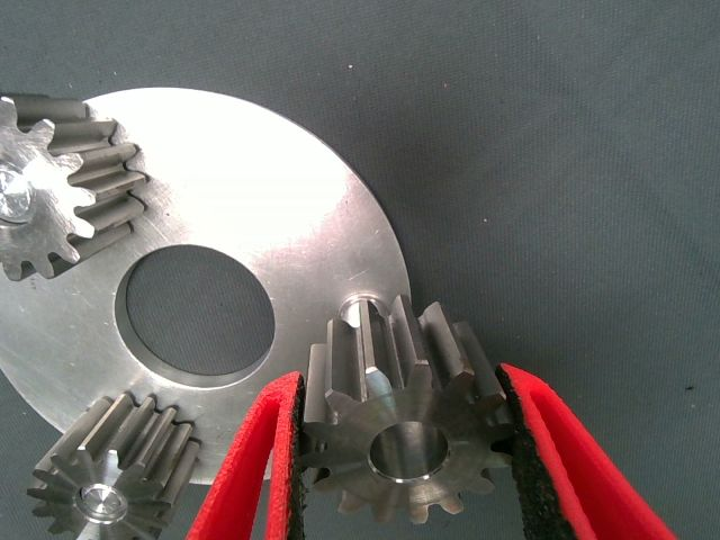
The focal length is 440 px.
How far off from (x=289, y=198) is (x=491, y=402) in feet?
0.261

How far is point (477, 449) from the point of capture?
0.280ft

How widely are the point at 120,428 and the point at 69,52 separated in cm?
11.1

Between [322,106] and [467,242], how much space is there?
0.197 ft

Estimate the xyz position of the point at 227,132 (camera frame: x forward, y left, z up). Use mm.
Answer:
(119, 38, 40)

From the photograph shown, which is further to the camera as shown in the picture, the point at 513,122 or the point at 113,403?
the point at 113,403

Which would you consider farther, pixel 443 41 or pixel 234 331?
pixel 234 331

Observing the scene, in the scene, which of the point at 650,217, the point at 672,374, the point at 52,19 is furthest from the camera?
the point at 672,374

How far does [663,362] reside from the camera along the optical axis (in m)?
0.158

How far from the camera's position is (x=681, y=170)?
0.433 ft

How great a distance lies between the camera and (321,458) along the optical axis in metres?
0.084

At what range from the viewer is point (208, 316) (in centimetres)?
14.6

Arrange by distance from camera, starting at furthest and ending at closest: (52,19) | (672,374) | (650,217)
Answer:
(672,374), (650,217), (52,19)

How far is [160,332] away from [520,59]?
141 millimetres

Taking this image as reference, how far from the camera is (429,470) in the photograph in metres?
0.088

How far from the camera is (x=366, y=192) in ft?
0.415

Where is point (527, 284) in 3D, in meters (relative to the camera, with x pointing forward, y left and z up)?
(0.144, -0.054, -0.002)

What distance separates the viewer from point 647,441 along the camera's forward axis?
17.2 centimetres

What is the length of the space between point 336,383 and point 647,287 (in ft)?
0.402

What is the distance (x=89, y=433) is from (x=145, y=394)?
0.020 m

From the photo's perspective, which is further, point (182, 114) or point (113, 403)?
point (113, 403)

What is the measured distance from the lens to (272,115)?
0.118 metres

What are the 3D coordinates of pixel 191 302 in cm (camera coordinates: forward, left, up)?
(14.4, 5.7, -0.8)
